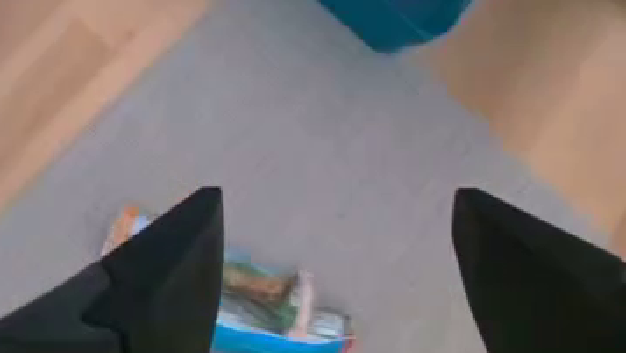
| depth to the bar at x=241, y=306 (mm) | 343 |
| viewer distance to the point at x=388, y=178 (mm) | 411 |
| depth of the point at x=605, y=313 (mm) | 69 |
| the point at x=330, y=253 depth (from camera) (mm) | 389 |
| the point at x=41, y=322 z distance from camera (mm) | 60 |
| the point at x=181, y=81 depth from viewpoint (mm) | 371 |
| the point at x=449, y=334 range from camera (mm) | 410 |
